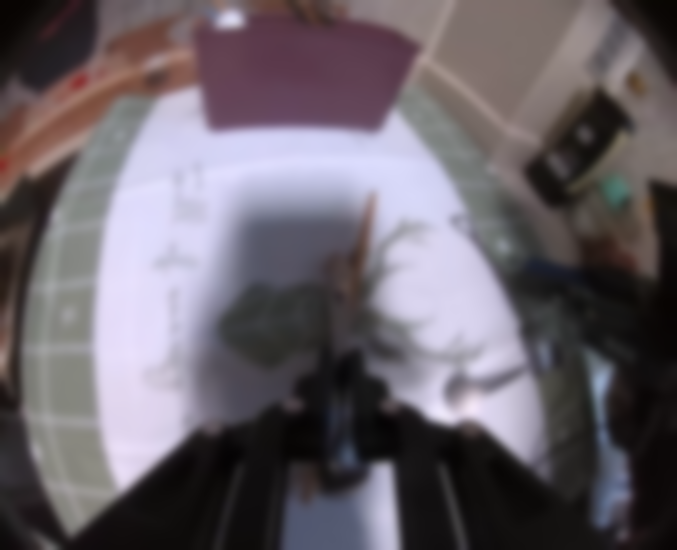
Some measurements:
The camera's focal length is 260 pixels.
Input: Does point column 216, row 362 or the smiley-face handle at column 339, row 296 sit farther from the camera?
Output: smiley-face handle at column 339, row 296
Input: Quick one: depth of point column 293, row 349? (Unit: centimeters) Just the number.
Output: 13.4
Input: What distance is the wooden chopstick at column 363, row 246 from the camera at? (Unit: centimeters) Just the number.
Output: 16.8
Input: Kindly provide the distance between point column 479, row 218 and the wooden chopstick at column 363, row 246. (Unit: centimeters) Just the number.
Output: 12.2
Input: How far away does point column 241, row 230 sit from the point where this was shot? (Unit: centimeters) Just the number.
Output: 15.6
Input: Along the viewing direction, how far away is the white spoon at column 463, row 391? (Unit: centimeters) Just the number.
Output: 14.0
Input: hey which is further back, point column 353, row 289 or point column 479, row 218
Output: point column 479, row 218
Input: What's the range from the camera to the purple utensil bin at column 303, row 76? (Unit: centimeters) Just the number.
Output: 15.9
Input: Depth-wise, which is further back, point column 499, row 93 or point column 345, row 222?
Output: point column 499, row 93
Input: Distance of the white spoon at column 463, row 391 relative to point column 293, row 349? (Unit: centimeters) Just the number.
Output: 10.7
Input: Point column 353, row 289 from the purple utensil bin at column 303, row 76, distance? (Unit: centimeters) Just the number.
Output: 17.6
